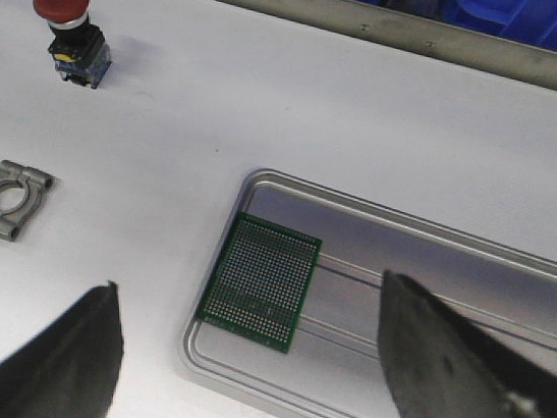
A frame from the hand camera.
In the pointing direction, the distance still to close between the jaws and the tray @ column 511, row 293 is 172 mm.
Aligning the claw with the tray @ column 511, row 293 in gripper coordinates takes 169 mm to the right and 107 mm down.
